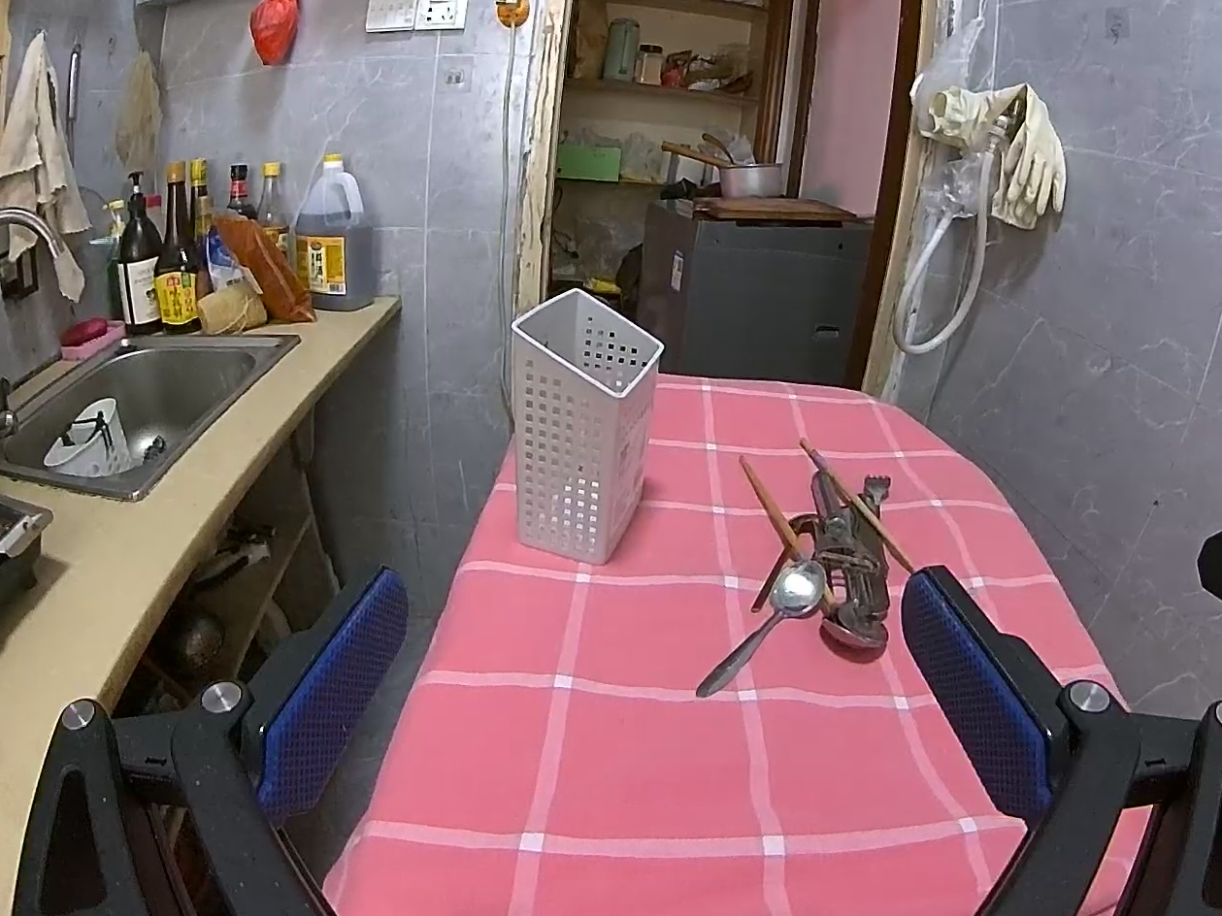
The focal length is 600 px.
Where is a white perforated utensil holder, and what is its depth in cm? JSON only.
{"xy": [583, 423], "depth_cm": 37.2}
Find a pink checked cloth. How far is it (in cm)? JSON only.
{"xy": [666, 743], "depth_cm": 26.5}
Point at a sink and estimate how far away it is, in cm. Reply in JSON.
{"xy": [142, 404], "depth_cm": 65.0}
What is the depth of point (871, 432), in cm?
63.5
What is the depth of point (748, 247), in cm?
138.4
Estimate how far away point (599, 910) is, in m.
0.172
